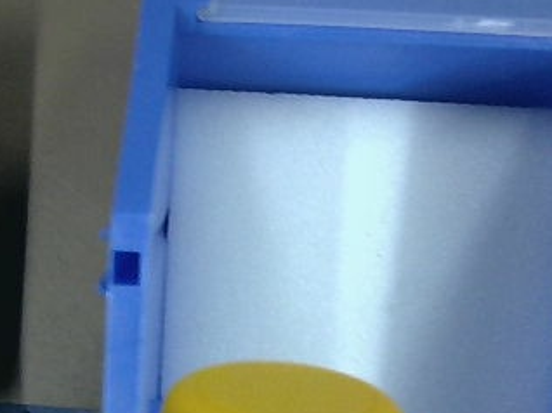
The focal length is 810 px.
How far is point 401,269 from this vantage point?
324 mm

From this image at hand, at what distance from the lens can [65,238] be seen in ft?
1.128

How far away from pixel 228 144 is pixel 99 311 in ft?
0.321

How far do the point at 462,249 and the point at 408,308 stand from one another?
0.102 ft

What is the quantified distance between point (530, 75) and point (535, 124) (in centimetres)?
2.3

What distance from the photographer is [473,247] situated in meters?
0.325

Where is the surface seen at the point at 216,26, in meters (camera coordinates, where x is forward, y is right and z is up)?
(0.283, -0.021, 0.062)

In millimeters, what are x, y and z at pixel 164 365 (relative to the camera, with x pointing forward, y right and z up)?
(320, -45, -64)

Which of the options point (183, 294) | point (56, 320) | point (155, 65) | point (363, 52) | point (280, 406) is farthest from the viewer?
point (56, 320)

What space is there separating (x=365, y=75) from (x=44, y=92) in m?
0.133

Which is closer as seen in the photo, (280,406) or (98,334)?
(280,406)

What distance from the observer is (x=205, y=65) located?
0.303m

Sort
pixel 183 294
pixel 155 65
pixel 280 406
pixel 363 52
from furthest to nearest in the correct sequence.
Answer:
pixel 183 294, pixel 363 52, pixel 155 65, pixel 280 406

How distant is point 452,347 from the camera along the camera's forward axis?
0.329 m

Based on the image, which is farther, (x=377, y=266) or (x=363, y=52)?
(x=377, y=266)

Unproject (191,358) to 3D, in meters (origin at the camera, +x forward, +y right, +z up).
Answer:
(0.321, -0.034, -0.061)

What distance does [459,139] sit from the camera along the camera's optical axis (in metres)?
0.321

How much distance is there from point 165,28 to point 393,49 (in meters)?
0.081

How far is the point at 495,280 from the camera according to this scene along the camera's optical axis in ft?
1.073

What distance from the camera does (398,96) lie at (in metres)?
0.322

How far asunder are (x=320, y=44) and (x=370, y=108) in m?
0.040

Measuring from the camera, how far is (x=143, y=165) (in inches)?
9.38

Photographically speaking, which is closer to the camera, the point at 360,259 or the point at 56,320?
the point at 360,259
